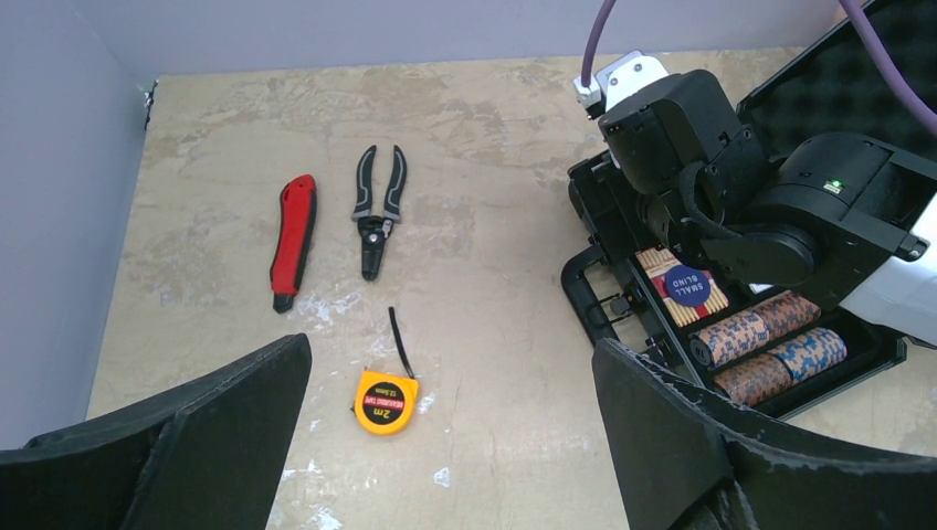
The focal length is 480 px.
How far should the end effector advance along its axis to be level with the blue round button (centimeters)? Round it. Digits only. 24
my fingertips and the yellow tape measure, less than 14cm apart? No.
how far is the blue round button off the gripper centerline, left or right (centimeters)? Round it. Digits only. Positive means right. 23
